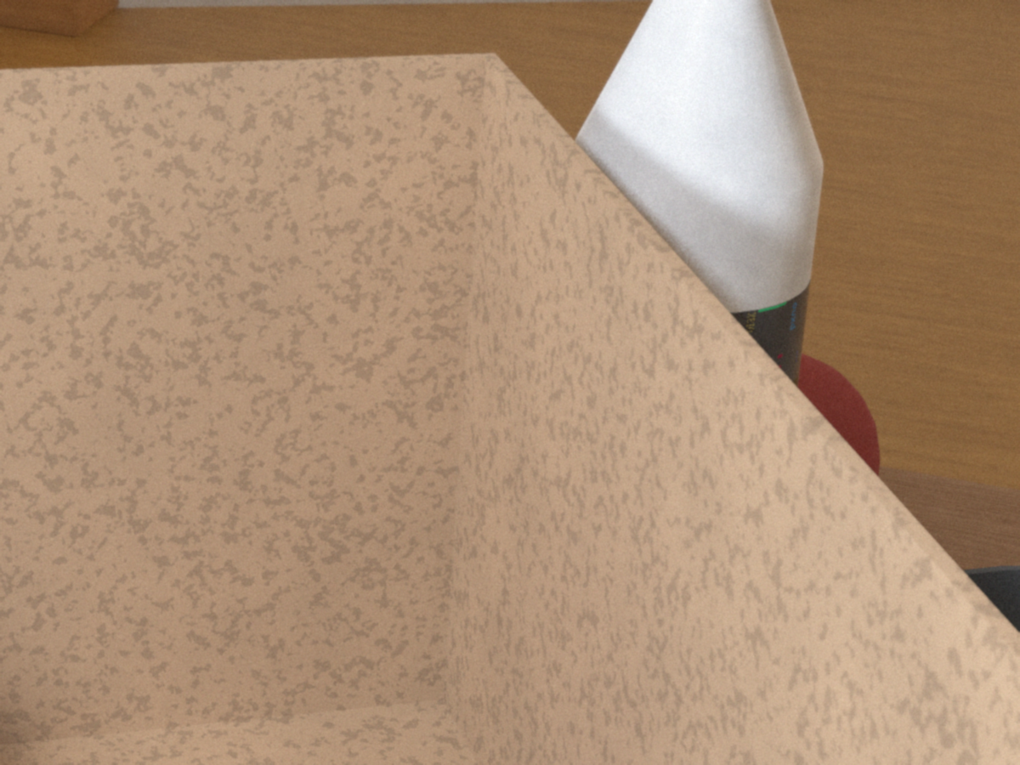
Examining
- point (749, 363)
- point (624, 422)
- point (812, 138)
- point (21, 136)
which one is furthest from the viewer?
point (812, 138)

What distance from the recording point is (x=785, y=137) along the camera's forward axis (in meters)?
0.846

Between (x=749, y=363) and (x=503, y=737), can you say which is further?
(x=503, y=737)

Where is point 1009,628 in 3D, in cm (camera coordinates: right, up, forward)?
(9.5, -4.7, 54.4)

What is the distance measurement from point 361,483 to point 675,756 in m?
0.196

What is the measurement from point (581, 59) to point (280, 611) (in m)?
3.259

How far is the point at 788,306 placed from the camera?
0.865 meters

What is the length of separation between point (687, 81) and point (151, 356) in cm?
17.6

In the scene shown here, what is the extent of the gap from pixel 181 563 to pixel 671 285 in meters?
0.239

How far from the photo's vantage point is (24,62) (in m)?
3.928

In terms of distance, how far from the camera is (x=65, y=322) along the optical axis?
32.65 inches

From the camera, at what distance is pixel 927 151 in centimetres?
384.2

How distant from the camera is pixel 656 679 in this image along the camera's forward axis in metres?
0.727

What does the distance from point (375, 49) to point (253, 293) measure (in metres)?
3.268

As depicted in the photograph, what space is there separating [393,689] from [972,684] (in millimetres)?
387

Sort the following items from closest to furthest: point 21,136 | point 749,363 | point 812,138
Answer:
point 749,363 → point 21,136 → point 812,138

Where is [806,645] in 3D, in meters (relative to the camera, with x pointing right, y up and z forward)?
(0.065, -0.058, 0.632)

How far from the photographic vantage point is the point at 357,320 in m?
0.857

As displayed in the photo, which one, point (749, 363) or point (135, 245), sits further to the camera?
point (135, 245)

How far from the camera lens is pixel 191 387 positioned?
850mm

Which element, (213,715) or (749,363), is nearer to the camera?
(749,363)

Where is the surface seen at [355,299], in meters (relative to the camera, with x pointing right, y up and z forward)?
(-0.046, 0.025, 0.854)

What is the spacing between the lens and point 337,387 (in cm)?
86.5
